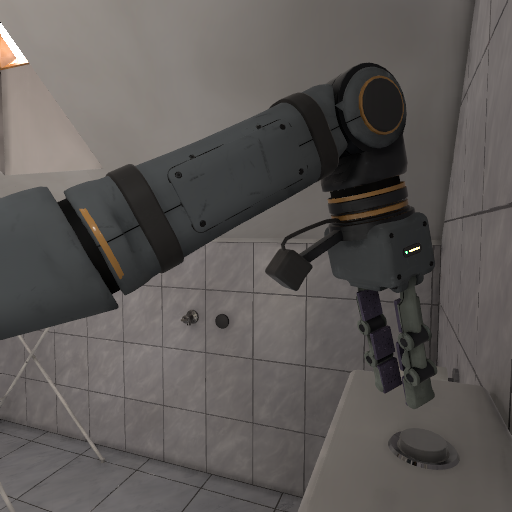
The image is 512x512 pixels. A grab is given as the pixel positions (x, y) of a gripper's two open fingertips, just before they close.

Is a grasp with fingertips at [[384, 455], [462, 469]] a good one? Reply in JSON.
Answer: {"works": false, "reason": "slips"}

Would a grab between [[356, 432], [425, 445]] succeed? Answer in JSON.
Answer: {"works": false, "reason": "finger_hits_object"}

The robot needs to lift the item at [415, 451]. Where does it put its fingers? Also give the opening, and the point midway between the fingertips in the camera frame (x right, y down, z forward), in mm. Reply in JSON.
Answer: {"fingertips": [[387, 439], [461, 455]], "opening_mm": 62, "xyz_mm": [152, 174, 348]}

